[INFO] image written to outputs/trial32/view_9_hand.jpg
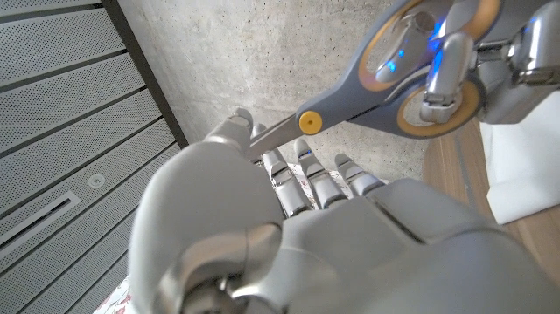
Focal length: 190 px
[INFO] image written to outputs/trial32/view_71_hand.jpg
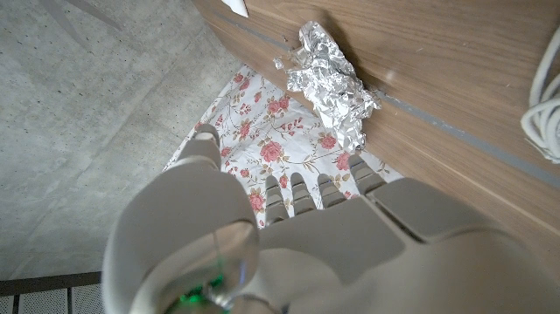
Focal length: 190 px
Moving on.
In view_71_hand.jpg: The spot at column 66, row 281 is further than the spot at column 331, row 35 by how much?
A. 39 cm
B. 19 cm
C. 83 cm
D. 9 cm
C
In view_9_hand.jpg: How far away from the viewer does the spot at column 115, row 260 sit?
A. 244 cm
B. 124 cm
B
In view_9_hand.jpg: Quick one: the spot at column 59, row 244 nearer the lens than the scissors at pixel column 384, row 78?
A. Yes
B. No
B
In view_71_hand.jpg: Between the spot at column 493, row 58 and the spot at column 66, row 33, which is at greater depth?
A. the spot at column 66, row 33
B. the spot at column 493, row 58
A
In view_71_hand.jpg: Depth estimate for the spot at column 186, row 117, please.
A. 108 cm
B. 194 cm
A
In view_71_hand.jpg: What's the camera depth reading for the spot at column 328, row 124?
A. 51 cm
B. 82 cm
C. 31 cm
A
